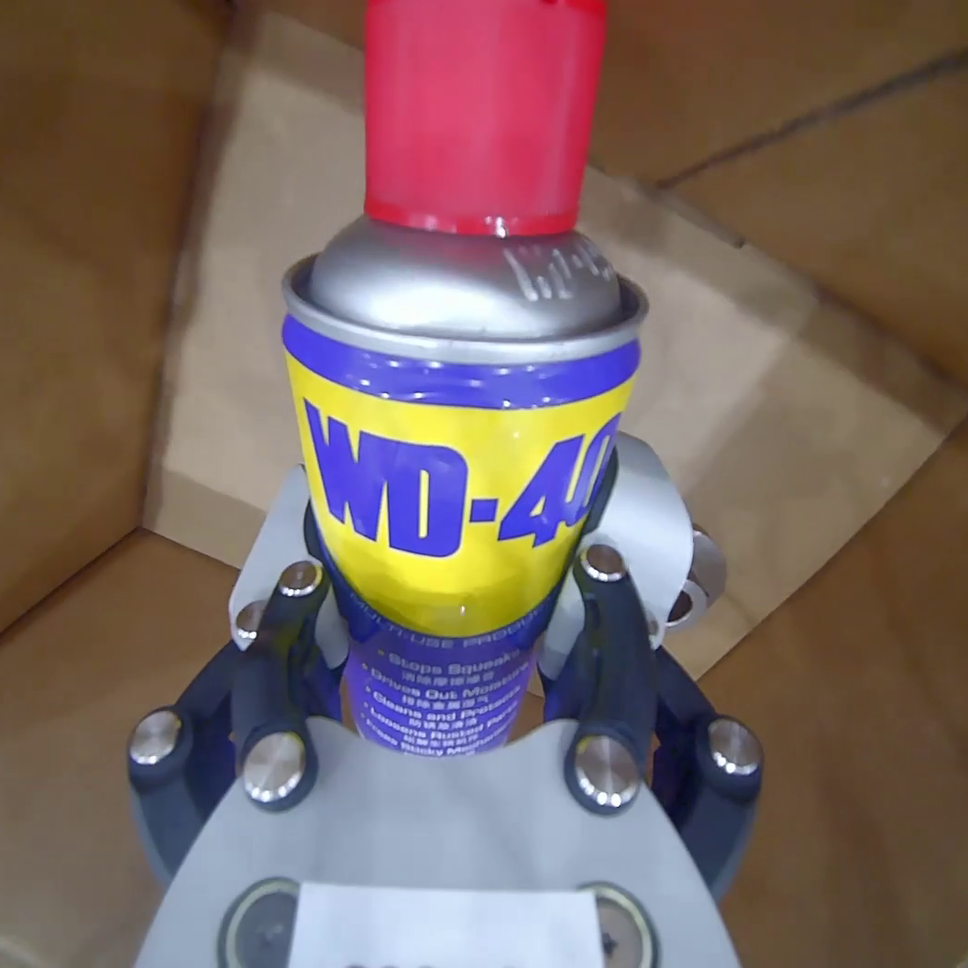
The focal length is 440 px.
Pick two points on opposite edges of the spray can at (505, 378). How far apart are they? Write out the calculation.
Physical span: about 5.7 cm
Edge pixels: (290, 378), (632, 378)
Span in the image = 632 - 290 = 342 px
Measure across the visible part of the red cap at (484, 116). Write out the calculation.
Physical span: about 3.2 cm
Edge pixels: (366, 116), (592, 117)
Span in the image = sqrt((592 - 366)^2 + (117 - 116)^2) = 226 px
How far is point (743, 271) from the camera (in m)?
0.14
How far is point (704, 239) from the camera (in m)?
0.14
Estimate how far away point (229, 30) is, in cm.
12.3
